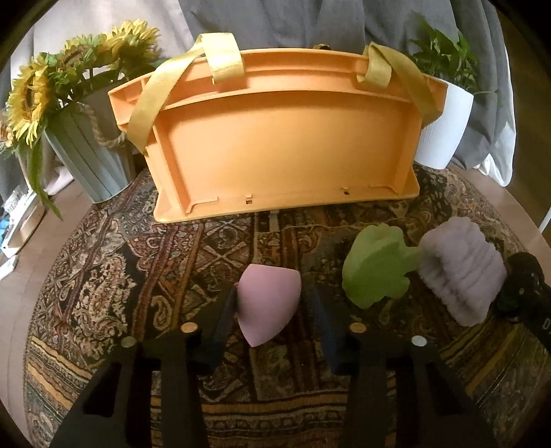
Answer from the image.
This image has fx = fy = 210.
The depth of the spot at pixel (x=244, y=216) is 20 centimeters.
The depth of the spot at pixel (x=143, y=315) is 13 centimeters.
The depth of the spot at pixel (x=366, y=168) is 18 centimeters.
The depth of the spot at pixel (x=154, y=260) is 17 centimeters.
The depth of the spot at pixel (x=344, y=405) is 9 centimeters.
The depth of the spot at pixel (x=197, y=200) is 19 centimeters.
